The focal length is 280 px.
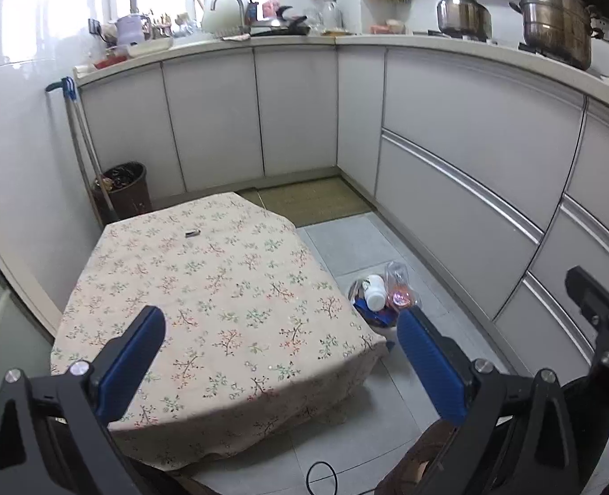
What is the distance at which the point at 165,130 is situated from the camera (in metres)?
0.998

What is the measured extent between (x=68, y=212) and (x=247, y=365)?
2.650 feet

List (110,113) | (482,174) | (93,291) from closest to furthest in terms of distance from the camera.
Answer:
(93,291) < (482,174) < (110,113)

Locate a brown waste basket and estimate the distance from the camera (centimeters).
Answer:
[124,189], 86.4 centimeters

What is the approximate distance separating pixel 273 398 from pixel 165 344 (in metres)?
0.216

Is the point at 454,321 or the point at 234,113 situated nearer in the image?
the point at 454,321

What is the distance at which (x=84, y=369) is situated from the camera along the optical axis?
59 mm

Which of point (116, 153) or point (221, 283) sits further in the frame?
point (116, 153)

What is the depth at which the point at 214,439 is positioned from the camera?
393 mm

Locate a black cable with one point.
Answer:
[332,478]

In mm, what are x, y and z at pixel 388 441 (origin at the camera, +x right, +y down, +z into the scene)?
(209, 456, 510)

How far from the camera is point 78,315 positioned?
0.453 meters

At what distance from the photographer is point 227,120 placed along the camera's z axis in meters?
1.079

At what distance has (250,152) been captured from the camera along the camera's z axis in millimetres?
1220

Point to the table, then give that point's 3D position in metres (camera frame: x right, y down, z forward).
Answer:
(211, 303), at (-0.182, 0.113, 0.517)

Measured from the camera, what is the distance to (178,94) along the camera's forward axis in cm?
92.8

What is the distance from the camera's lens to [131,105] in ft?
2.853

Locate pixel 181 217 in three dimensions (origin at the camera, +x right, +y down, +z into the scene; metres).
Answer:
(-0.362, -0.088, 0.751)

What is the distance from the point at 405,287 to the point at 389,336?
0.126 meters

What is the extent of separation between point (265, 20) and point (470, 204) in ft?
4.322
